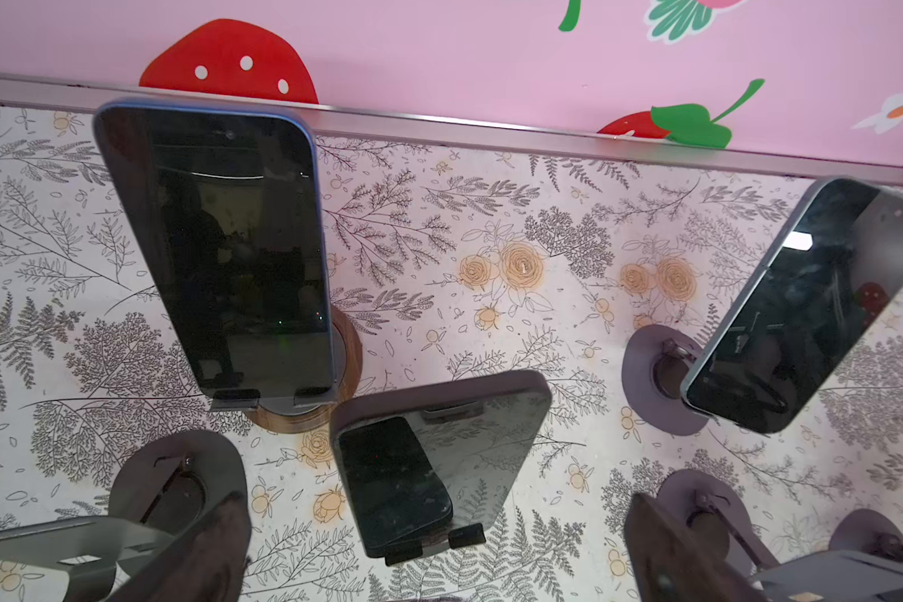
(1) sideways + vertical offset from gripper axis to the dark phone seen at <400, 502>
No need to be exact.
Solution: left 1 inch, down 2 inches
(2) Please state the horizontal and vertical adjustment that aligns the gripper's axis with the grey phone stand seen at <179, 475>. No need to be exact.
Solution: left 7 inches, down 5 inches
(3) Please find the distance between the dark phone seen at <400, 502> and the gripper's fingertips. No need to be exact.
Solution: 3 inches
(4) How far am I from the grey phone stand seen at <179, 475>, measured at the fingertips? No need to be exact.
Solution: 9 inches
